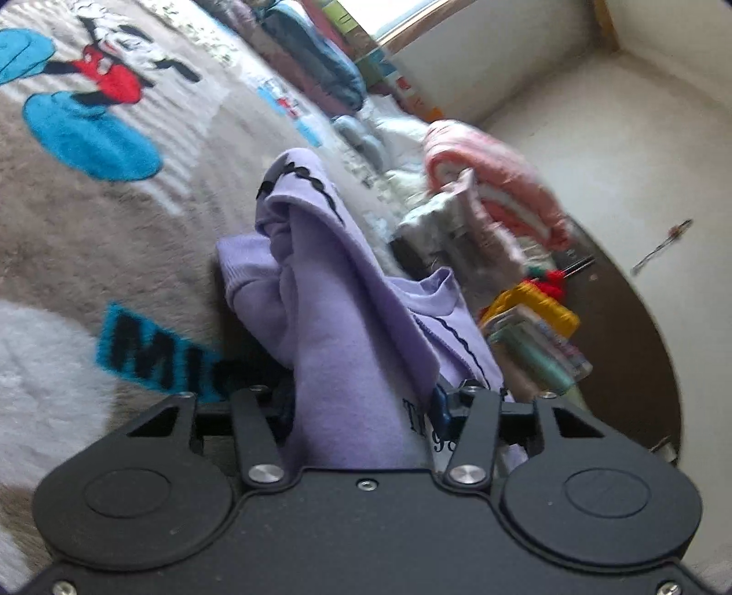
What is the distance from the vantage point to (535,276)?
0.78 m

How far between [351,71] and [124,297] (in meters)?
1.34

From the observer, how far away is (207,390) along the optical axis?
134mm

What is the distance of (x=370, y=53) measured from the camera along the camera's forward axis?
139.1cm

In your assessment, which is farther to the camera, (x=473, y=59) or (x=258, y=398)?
(x=473, y=59)

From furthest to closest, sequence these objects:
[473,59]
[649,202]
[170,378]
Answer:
[473,59], [649,202], [170,378]

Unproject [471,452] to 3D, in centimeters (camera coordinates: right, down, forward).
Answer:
(2.3, 3.6, 6.8)

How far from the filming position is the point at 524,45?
1.49 meters

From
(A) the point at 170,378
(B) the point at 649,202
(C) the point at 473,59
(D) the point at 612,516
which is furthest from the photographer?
(C) the point at 473,59

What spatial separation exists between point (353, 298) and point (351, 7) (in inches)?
73.88

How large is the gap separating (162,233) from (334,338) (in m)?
0.13

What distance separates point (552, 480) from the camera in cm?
5.2

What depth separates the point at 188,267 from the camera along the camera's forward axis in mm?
167

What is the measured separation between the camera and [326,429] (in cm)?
9.3

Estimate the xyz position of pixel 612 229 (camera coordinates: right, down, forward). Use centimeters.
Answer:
(105.0, -27.0, 115.3)

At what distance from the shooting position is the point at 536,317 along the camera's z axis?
61.2cm

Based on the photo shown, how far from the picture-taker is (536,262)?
98.1cm

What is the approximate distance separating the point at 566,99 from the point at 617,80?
0.42 metres

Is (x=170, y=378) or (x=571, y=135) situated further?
(x=571, y=135)

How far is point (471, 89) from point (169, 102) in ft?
6.39

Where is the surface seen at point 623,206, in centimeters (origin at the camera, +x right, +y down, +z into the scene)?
(113.2, -38.0, 114.7)

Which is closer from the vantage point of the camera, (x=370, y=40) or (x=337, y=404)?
(x=337, y=404)

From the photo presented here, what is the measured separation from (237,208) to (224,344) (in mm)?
129
